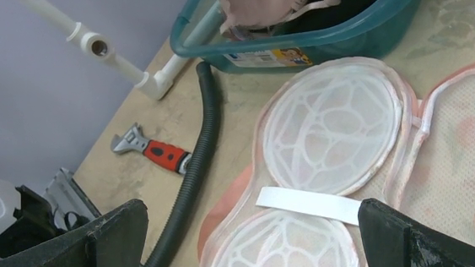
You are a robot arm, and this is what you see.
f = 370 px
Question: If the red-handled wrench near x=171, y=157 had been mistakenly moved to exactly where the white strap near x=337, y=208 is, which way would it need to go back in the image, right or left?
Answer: left

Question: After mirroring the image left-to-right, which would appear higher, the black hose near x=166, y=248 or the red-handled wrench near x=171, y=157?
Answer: the red-handled wrench

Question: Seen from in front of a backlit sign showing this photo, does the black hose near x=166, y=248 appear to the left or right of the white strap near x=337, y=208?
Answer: left

